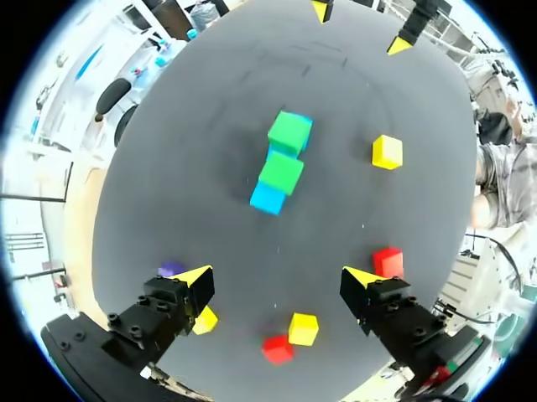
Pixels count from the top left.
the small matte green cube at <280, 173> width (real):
0.031 m
